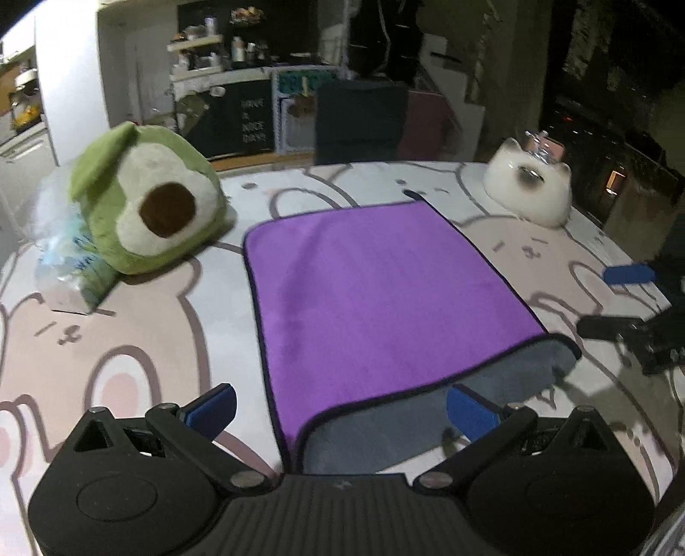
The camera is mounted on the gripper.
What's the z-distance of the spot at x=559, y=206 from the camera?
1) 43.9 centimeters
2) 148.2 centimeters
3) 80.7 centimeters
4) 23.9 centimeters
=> 1
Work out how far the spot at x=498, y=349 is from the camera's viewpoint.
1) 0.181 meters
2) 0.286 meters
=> 2
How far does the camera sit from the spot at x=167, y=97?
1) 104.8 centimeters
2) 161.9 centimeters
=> 2
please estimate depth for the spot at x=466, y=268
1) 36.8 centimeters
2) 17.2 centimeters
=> 1
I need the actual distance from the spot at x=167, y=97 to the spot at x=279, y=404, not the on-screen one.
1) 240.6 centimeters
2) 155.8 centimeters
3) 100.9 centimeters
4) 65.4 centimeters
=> 1
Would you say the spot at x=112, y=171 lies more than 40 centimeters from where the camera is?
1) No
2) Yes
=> 1
